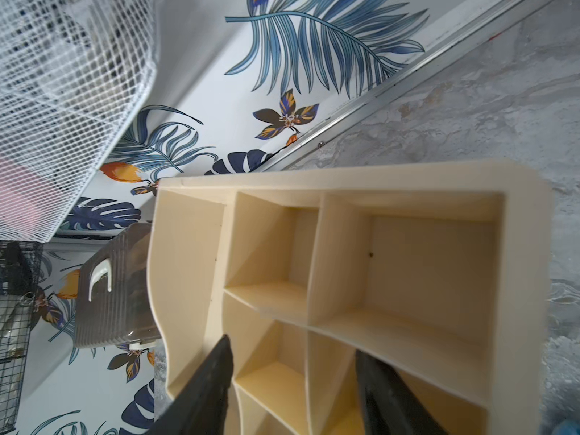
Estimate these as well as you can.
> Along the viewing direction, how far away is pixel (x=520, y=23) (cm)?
28.4 centimeters
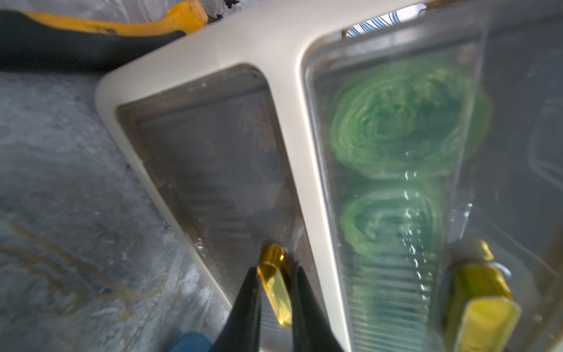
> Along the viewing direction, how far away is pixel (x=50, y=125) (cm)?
7.0 centimeters
